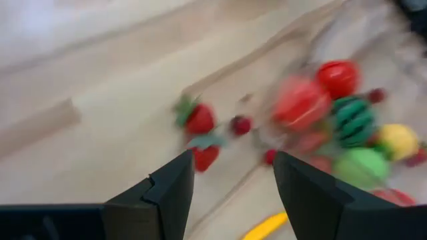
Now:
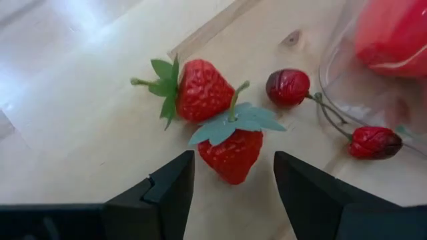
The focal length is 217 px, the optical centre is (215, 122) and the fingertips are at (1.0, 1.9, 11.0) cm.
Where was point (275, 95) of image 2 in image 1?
[234, 128]
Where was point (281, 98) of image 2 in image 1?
[237, 130]
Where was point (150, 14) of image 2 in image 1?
[176, 63]
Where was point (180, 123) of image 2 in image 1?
[182, 130]
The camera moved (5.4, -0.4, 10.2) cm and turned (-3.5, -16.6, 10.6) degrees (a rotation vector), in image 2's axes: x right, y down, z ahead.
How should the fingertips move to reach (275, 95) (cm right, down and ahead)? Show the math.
Same point in image 1: (234, 128)
Lens distortion: small
Corrected for the turn = (234, 128) rotated by (3.5, 16.6, -10.6) degrees = (300, 105)
Shift in x = 300 - 275 = 25 px
Pixels from centre = 300 - 215 = 85 px
Depth = (focal length · move right - pixels from centre · move ahead) / shift = (217 · 5.4 - 85 · 10.2) / 25 = (1171.8 - 867) / 25 = 304.8 / 25 = 12.2 cm
Right of the camera = (x - centre x) · depth / focal length = (275 - 215) · 12.2 / 217 = 3.4 cm
Down from the camera = (y - centre y) · depth / focal length = (95 - 122) · 12.2 / 217 = -1.5 cm
From the fingertips = (right, down, depth) - fingertips = (3.4, -1.5, 12.2) - (1.0, 1.9, 11.0) = (2.4, -3.4, 1.2) cm
Would the fingertips close on that exact spot? no
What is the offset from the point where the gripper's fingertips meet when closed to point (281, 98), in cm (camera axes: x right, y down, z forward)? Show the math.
Same point in image 1: (237, 130)
Lens distortion: small
Corrected for the turn = (237, 130) rotated by (3.5, 16.6, -10.6) degrees = (304, 106)
Shift in x = 304 - 281 = 23 px
Pixels from centre = 304 - 215 = 89 px
Depth = (focal length · move right - pixels from centre · move ahead) / shift = (217 · 5.4 - 89 · 10.2) / 23 = (1171.8 - 907.8) / 23 = 264 / 23 = 11.5 cm
Right of the camera = (x - centre x) · depth / focal length = (281 - 215) · 11.5 / 217 = 3.5 cm
Down from the camera = (y - centre y) · depth / focal length = (98 - 122) · 11.5 / 217 = -1.3 cm
From the fingertips = (right, down, depth) - fingertips = (3.5, -1.3, 11.5) - (1.0, 1.9, 11.0) = (2.5, -3.2, 0.5) cm
Would the fingertips close on that exact spot? no
